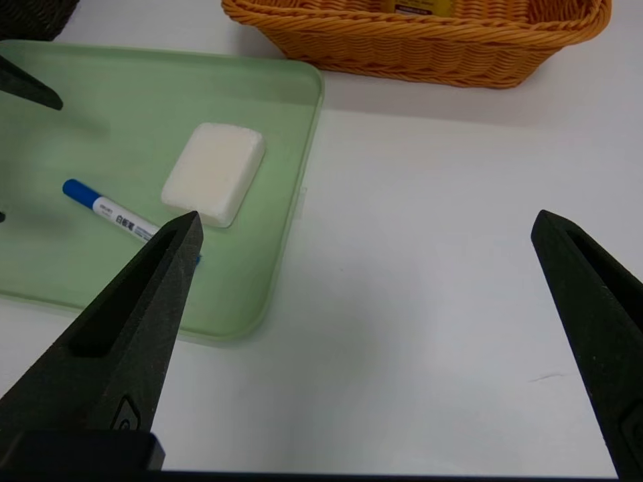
- Say how far pixel column 207, row 312 is from pixel column 57, row 63. I need it in centimetres.
- The distance from pixel column 207, row 312 to pixel column 57, row 63 is 33.7 cm.
- Is distance camera to pixel column 439, row 209 smaller than 20 cm? Write 1 for yes and 0 for no.
- 0
- Which one's nearer, pixel column 454, row 411 or pixel column 47, row 236?
- Between pixel column 454, row 411 and pixel column 47, row 236, the one closer to the camera is pixel column 454, row 411.
- In this picture, how far from the camera is pixel column 189, row 389? I need it in centimetres.
- Relative to the camera, pixel column 189, row 389 sits at a depth of 30.9 cm.
- Depth of pixel column 57, row 63 from the viewer? I need it in centimetres.
- Relative to the camera, pixel column 57, row 63 sits at a depth of 46.3 cm.
